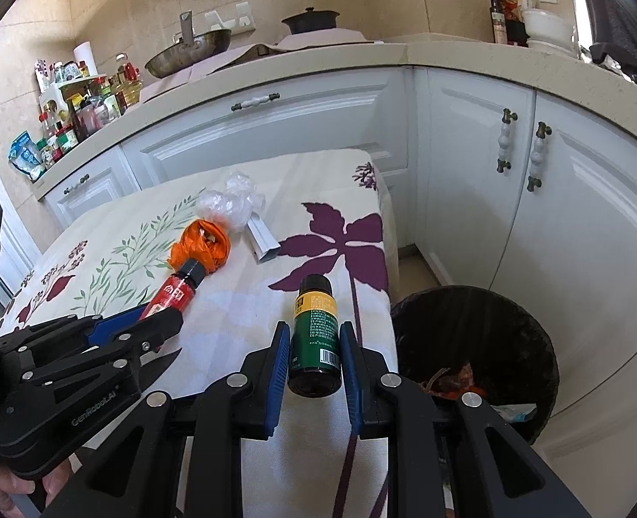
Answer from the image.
Pixel (361,142) — depth?
0.669 m.
I need to know: is the black bin at (509,314) nearer the camera than pixel (484,226) is? Answer yes or no.
Yes.
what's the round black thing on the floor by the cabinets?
a trash bin
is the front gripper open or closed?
open, jaws apart
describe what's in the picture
A kitchen seen from above a table with a floral cloth, with robot grippers reaching over some small items and white cabinets and a trash bin behind.
